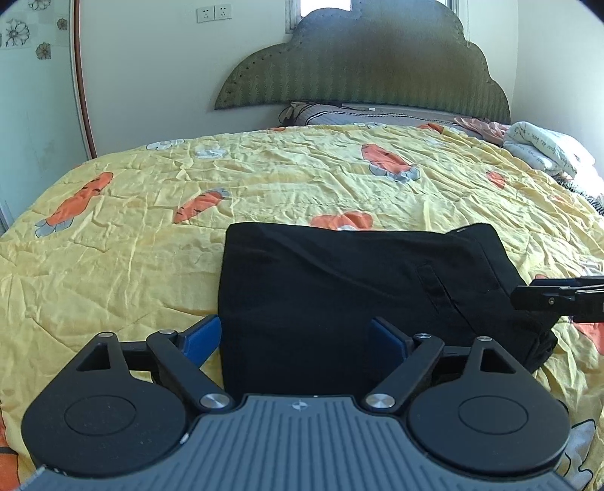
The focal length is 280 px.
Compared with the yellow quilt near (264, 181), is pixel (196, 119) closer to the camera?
nope
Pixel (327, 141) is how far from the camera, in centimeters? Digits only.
61.7
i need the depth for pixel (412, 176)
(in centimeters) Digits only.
44.7
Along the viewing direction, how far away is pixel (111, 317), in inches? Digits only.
8.1
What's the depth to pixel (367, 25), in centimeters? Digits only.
109.7
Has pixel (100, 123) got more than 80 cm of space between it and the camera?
yep
